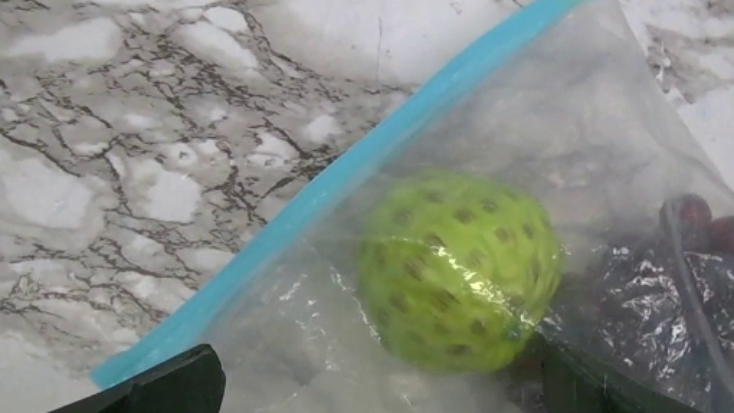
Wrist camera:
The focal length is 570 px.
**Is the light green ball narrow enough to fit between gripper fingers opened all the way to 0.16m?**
yes

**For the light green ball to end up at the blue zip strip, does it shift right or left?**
left

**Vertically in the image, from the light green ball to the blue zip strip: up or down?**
down

